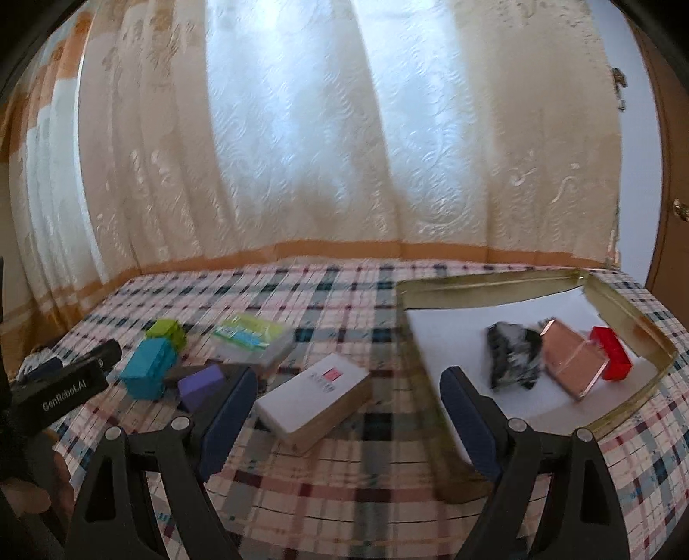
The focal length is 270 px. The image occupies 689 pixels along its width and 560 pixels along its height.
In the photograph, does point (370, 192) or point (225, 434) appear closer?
point (225, 434)

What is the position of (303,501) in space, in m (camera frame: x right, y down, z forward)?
(-0.026, 0.124, 0.124)

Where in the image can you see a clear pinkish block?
(575, 362)

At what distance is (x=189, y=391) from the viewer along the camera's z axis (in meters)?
0.16

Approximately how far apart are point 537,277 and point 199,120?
544mm

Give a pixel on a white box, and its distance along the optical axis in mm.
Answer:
[315,394], 173 mm

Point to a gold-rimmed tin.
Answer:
[637,319]

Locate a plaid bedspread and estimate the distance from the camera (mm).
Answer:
(345, 293), 349 mm

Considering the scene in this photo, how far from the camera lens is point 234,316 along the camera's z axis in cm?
26.8

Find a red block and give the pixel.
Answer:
(612,353)

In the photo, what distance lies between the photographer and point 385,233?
407 millimetres

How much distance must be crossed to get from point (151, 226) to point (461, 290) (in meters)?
0.58

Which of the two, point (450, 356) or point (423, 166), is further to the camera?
point (423, 166)

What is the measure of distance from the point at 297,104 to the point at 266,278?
29.0cm

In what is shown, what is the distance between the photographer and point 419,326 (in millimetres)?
250

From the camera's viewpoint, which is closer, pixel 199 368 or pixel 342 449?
pixel 342 449

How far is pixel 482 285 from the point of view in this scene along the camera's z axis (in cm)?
26.4

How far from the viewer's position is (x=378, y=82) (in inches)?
11.10

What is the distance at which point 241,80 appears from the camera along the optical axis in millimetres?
287

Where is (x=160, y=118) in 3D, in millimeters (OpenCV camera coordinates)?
(-341, -326, 309)

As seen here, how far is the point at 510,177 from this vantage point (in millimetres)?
325

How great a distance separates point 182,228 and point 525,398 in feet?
1.90
